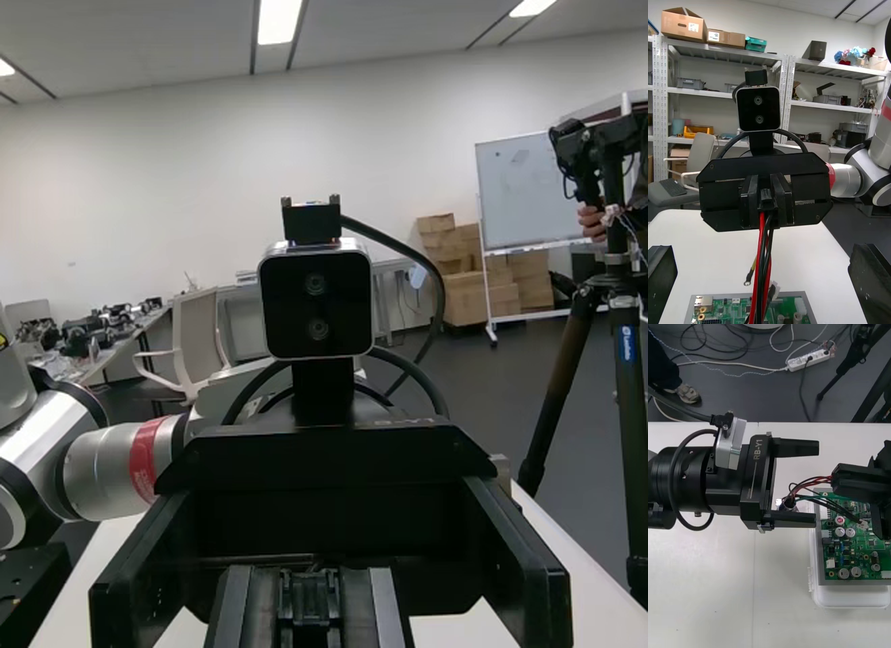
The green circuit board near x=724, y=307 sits 0.30m from the camera.
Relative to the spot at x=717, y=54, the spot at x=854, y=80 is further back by 0.56m.
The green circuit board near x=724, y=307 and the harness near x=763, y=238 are 0.28m apart.
